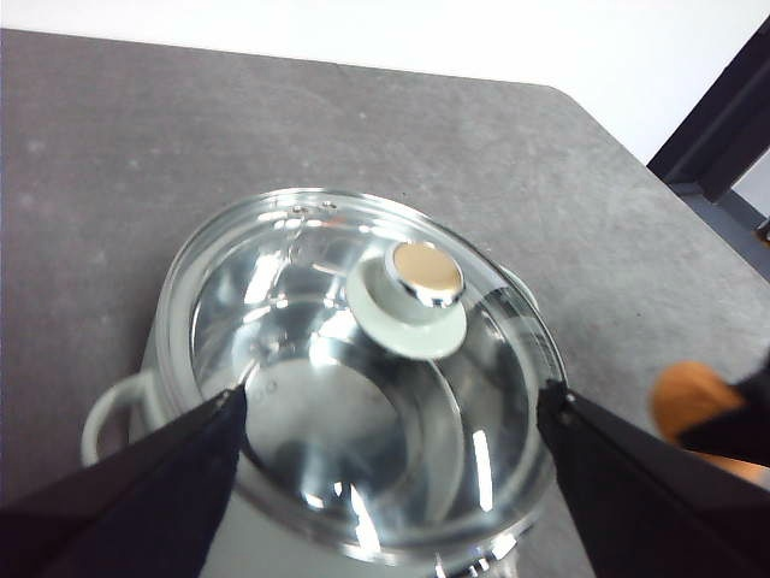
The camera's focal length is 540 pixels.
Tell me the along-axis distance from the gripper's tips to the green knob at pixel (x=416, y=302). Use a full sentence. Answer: Ignoring sideways offset, the green knob at pixel (x=416, y=302) is ahead of the fingertips along the tool axis by 0.131 metres.
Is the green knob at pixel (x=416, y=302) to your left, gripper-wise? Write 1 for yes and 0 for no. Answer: 0
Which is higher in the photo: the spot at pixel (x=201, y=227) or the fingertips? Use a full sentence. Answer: The spot at pixel (x=201, y=227) is higher in the photo.
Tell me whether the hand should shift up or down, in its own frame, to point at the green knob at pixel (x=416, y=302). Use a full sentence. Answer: For pointing at the green knob at pixel (x=416, y=302), the required vertical shift in the tool frame is down.
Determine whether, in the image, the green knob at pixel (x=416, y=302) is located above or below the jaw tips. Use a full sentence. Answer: In the image, the green knob at pixel (x=416, y=302) is above the jaw tips.
